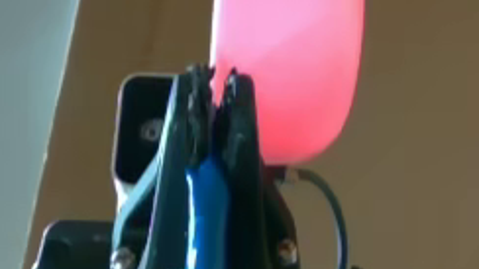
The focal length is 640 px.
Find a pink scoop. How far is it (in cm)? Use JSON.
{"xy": [287, 18], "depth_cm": 14.3}
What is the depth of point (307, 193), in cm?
89.9
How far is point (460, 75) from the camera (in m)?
0.90
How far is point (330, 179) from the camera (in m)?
0.90
